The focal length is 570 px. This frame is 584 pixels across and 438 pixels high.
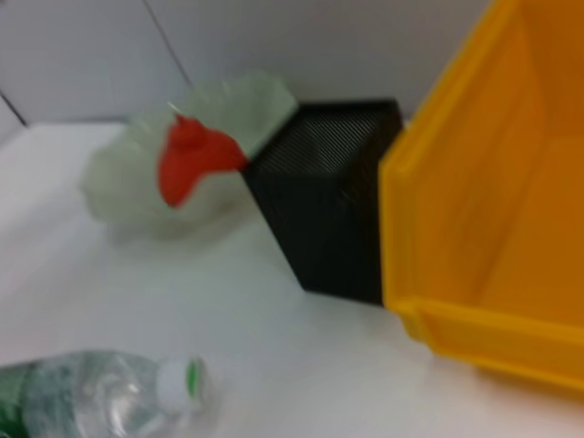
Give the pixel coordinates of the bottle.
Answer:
(110, 403)

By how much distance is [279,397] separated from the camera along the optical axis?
0.338 metres

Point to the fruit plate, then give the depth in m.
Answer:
(117, 180), 0.550 m

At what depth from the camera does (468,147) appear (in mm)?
311

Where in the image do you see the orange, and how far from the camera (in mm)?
(190, 156), 485 mm

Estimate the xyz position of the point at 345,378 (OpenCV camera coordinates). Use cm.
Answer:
(3.1, 9.2, 33.0)

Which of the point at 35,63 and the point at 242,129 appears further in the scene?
the point at 35,63

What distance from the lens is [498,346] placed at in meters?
0.259

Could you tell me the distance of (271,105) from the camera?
1.860 ft

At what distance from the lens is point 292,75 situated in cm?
56.5

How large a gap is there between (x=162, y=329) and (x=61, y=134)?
0.514 m

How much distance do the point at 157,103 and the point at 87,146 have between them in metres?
0.123

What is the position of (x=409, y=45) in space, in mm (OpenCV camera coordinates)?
(97, -143, 475)

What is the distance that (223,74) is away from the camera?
61.6cm

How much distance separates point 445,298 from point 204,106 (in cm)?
38.9

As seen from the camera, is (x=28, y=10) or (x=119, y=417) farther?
(x=28, y=10)

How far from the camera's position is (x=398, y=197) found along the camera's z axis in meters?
0.263

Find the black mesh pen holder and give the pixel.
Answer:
[330,208]

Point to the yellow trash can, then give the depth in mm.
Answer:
[486, 198], 337 mm

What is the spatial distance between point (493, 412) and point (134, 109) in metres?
0.603

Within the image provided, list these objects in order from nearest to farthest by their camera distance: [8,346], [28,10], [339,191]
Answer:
[339,191] < [8,346] < [28,10]

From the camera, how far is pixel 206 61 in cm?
61.5
